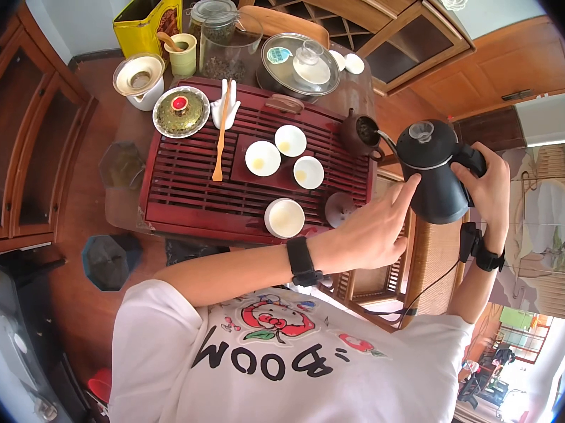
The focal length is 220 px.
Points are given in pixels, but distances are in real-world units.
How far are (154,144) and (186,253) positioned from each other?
0.260m

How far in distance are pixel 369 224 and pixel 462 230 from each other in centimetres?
18.6

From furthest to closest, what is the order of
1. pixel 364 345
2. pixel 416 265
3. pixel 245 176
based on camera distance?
1. pixel 416 265
2. pixel 245 176
3. pixel 364 345

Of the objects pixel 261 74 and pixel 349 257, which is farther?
pixel 261 74

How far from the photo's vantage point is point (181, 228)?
0.310m

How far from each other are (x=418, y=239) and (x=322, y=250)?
580mm

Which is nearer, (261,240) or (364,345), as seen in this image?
(364,345)

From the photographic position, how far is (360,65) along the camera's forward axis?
0.473 metres

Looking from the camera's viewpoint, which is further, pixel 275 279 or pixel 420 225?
pixel 420 225

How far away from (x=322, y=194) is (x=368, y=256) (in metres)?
0.189

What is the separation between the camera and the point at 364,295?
114.5 cm

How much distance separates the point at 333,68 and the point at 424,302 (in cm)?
79.3

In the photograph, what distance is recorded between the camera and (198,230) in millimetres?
319

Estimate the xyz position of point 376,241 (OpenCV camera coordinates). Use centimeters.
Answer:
(10.9, 3.4, 23.6)

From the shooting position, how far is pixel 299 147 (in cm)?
34.5

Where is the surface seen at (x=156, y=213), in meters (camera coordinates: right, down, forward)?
(-0.196, 0.002, 0.299)

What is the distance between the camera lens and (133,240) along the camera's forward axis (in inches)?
35.06

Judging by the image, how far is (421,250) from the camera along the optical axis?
61.1cm

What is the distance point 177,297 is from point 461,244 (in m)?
0.423

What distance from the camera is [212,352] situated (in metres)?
0.173

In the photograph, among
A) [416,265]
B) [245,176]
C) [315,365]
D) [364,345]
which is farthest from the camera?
[416,265]

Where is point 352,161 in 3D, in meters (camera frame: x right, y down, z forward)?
(0.144, -0.104, 0.428)

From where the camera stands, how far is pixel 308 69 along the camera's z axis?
400 mm
